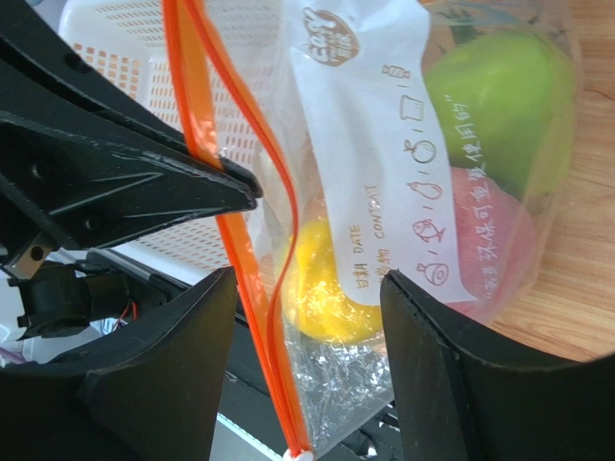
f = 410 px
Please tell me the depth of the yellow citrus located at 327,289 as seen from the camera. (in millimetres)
191 millimetres from the camera.
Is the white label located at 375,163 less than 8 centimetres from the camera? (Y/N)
N.
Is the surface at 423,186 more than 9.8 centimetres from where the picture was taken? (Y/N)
Y.
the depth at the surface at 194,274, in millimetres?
367 millimetres, roughly.
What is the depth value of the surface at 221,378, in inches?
Close to 5 inches.
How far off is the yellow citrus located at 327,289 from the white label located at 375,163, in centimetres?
About 6 centimetres.
